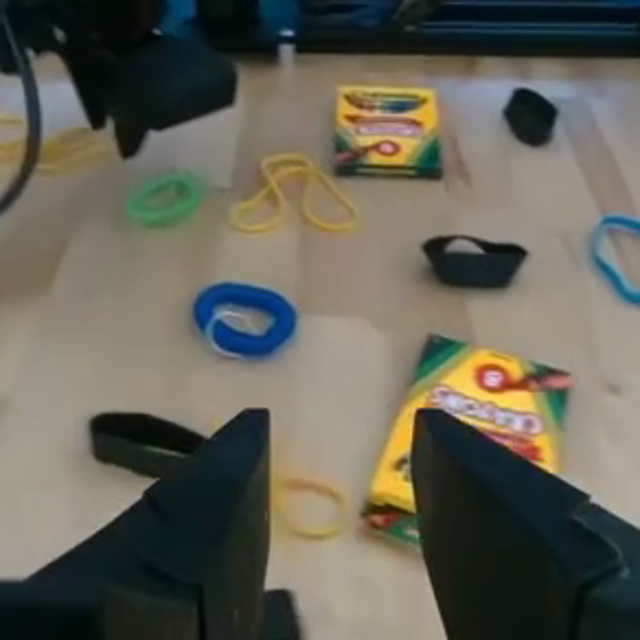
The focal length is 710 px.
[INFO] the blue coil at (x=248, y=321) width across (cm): 5
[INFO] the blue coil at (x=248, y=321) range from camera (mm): 383
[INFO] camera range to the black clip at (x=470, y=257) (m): 0.39
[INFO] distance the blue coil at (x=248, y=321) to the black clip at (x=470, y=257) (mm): 127
